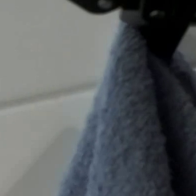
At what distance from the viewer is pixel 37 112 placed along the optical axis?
0.588 feet

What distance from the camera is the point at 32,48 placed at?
0.183 metres

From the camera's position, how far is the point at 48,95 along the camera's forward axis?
0.180 m

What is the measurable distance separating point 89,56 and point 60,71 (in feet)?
0.053

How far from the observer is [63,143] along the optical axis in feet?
0.583

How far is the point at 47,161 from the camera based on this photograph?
177 millimetres

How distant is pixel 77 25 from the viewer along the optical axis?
7.26 inches

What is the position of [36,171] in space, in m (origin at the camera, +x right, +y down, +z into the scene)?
(-0.029, 0.035, 0.176)

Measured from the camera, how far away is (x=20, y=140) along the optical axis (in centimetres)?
17.8

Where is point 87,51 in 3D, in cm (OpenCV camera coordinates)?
(-0.6, -2.3, 18.3)

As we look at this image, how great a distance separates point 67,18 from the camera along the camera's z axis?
185 mm

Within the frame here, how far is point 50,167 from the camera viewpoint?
0.176 m

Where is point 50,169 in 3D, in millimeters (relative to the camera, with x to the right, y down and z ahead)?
(-23, 34, 176)
